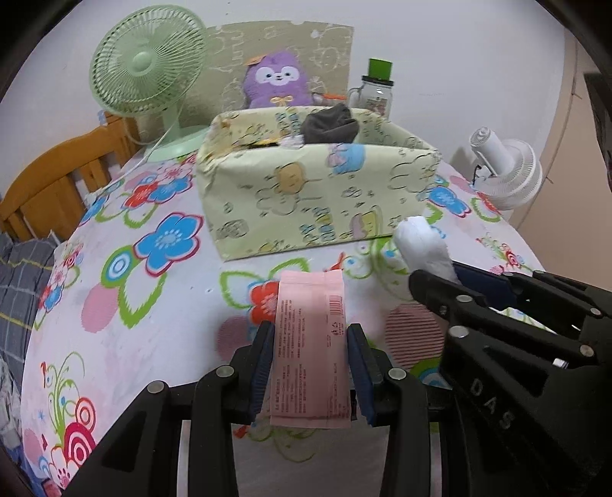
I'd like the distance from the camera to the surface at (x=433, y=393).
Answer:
6.3 centimetres
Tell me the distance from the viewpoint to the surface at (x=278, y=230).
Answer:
18.4 centimetres
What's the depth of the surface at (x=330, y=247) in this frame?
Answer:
21.9 centimetres
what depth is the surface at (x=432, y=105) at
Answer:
52.3 centimetres
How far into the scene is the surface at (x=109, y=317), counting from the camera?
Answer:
15.6 centimetres
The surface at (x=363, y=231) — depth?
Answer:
21.0 centimetres
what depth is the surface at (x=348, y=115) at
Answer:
22.0 centimetres
